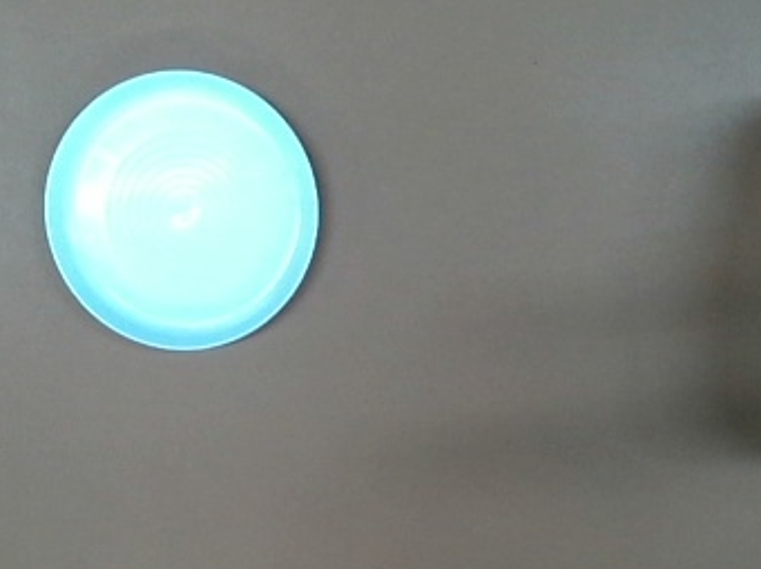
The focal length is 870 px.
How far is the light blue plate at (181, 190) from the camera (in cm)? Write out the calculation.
True size ≈ 18.4 cm
Edge pixels: (181, 72), (181, 349)
Apparent size = 349 - 72 = 277 px
Distance from the camera = focal length × true size / apparent size = 870 × 18.4 / 277 = 57.8 cm
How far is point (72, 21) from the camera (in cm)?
57.7
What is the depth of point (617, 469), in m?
0.631
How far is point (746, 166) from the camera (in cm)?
58.9
